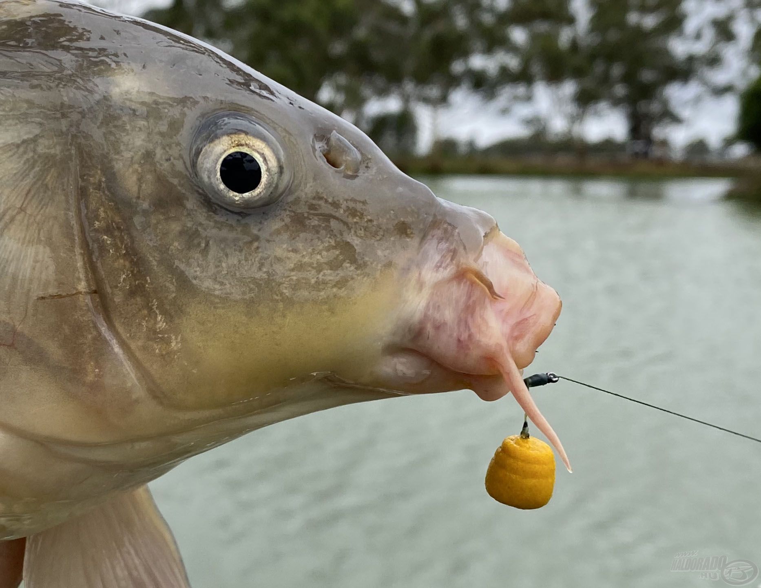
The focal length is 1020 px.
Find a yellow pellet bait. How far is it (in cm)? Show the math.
Position in the image: (522, 472)
Edges: (516, 507), (526, 424)
Size in the image = √((526 − 516)² + (507 − 424)²) = 84 px
True size ≈ 1.7 cm
Depth = focal length × true size ÷ size in the image = 1020 × 1.7 ÷ 84 = 20.6 cm
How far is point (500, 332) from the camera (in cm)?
17.7
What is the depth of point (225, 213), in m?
0.175
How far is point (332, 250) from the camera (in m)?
0.177
